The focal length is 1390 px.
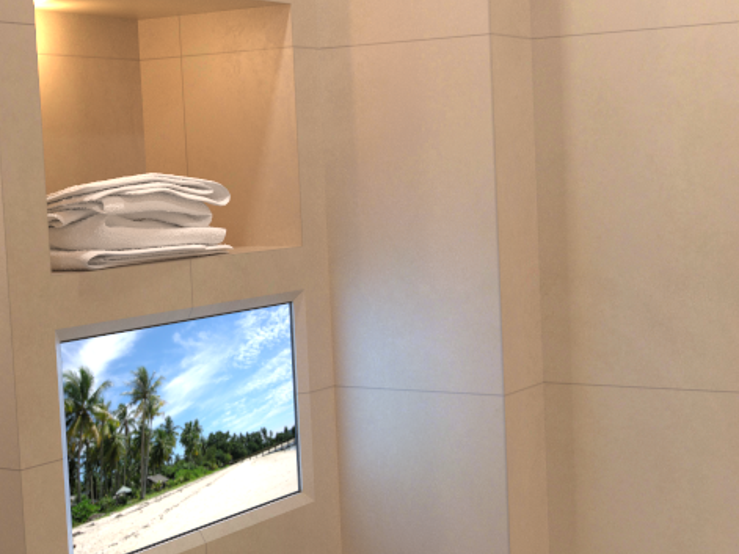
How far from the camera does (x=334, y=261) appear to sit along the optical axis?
266 cm

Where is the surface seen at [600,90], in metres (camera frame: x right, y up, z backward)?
(0.41, 0.34, -2.48)

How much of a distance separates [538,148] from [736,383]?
1.85 ft

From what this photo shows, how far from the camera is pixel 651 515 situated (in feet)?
8.18

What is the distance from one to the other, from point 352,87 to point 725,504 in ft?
3.34

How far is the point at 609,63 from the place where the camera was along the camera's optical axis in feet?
8.07

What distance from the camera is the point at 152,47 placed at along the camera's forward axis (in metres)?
2.77

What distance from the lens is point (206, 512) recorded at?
242 cm

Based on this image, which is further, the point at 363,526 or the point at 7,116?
the point at 363,526

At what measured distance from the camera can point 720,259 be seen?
7.79 ft

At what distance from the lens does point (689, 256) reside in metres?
2.41

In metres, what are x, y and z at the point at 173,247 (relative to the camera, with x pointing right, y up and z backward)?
(-0.32, 0.05, -2.32)

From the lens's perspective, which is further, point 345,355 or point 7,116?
point 345,355

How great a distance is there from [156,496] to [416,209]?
68 centimetres

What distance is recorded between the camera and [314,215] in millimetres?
2633

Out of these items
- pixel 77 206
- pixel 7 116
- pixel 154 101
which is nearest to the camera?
pixel 7 116

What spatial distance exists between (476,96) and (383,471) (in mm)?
729

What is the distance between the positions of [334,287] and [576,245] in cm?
47

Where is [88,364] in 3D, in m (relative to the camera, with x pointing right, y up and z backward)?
(-0.43, -0.13, -2.20)

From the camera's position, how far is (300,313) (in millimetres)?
2607

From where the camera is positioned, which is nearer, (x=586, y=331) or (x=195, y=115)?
(x=586, y=331)

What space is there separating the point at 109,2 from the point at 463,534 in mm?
1138

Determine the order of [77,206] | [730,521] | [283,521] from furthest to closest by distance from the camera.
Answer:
[283,521], [730,521], [77,206]
